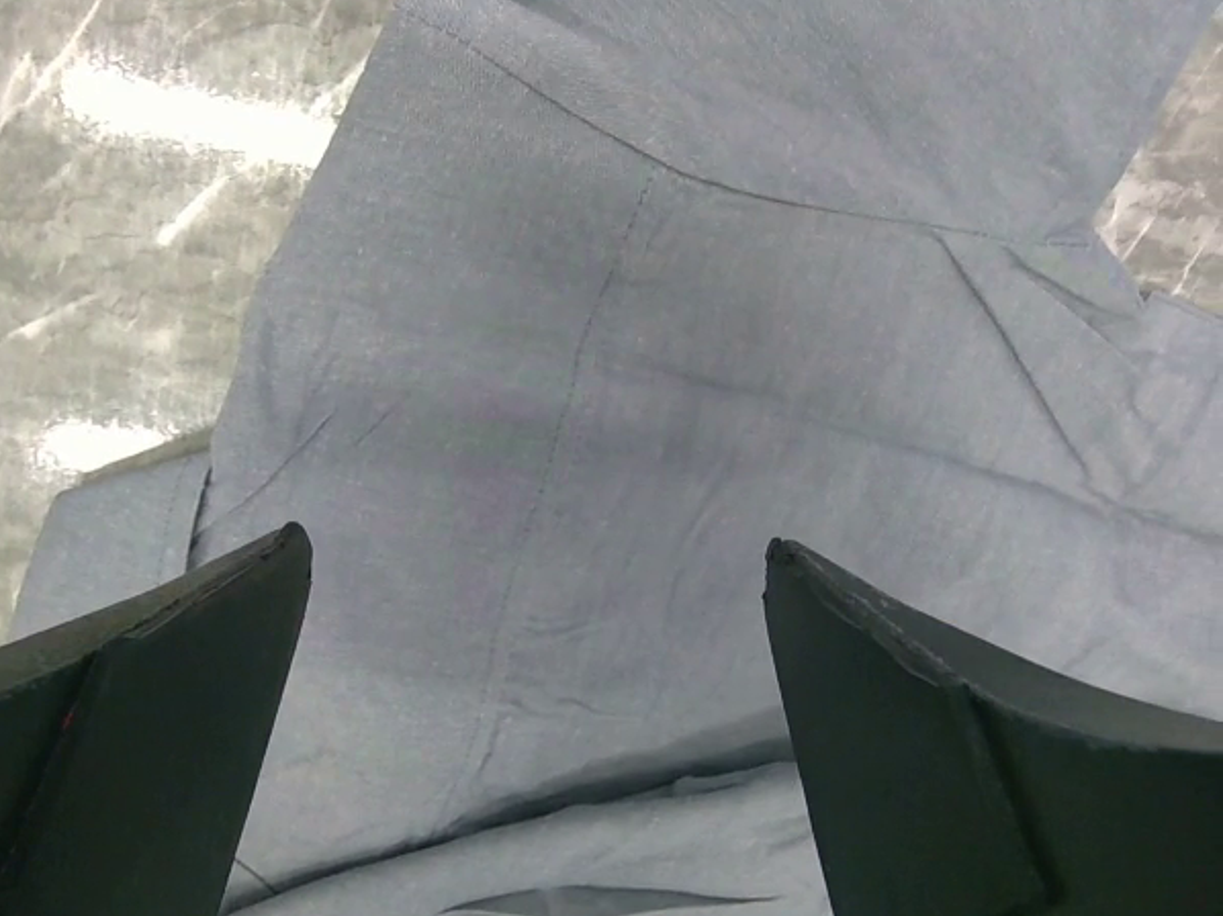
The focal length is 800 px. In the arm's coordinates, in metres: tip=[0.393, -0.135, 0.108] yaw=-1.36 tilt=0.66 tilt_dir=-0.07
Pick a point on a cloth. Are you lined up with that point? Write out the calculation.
Cloth: pixel (675, 266)
Where the gripper would land if lowered straight down: (484, 443)
Error right in the picture ≈ 0.057 m
Error up in the picture ≈ 0.051 m
Picture right, in the arm's axes = (cos(yaw), sin(yaw)) = (cos(-1.36), sin(-1.36)) = (0.209, -0.978)
Picture up, in the arm's axes = (-sin(yaw), cos(yaw)) = (0.978, 0.209)
Move = error right × picture right + error up × picture up = 0.057 × (0.209, -0.978) + 0.051 × (0.978, 0.209) = (0.062, -0.045) m
Goal = tip + move = (0.393, -0.135) + (0.062, -0.045) = (0.455, -0.180) m
Length of the move = √(0.062² + (-0.045)²) = 0.077 m
Lined up (within 0.02 m)? 0.077 ≥ 0.02, so no
